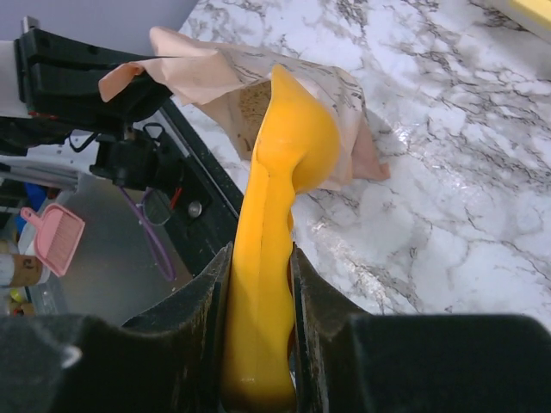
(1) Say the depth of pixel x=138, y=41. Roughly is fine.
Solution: about 69 centimetres
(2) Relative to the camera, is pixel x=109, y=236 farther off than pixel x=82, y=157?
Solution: yes
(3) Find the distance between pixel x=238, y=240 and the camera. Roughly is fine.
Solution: about 13 centimetres
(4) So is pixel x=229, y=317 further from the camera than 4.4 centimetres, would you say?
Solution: yes
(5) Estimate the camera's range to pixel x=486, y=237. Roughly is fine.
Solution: about 35 centimetres
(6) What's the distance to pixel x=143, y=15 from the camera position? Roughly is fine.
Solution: about 66 centimetres
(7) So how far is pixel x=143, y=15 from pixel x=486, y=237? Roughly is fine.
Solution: about 70 centimetres
